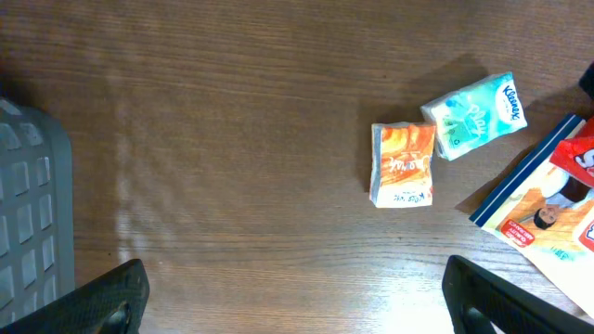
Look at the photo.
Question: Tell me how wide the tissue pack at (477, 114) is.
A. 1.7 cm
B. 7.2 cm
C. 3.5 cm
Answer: B. 7.2 cm

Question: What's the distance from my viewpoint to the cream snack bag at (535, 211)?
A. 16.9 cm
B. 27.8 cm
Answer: B. 27.8 cm

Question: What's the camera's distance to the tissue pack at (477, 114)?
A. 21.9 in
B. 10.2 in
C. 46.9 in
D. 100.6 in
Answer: B. 10.2 in

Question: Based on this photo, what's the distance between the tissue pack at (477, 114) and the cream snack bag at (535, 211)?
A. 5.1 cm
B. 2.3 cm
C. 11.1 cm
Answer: C. 11.1 cm

